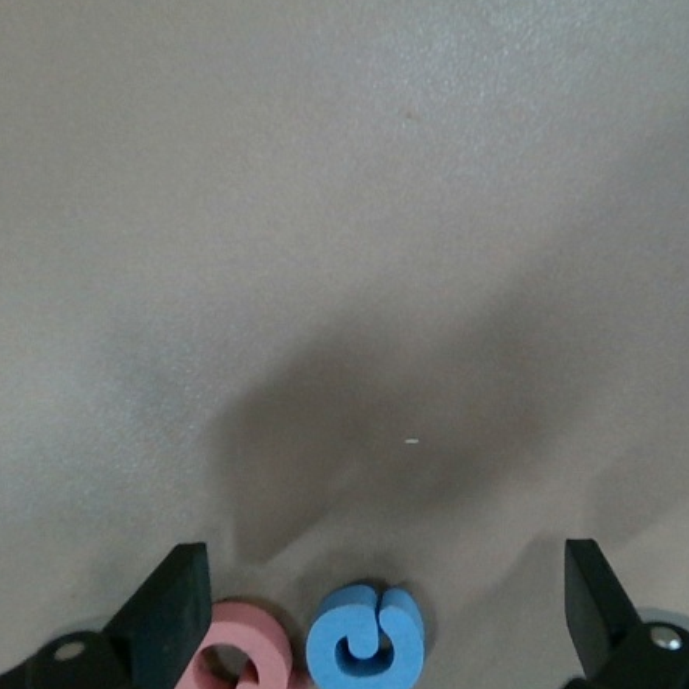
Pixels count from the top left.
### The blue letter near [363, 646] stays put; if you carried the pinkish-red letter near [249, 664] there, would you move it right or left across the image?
Right.

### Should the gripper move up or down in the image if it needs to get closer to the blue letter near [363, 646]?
Down.

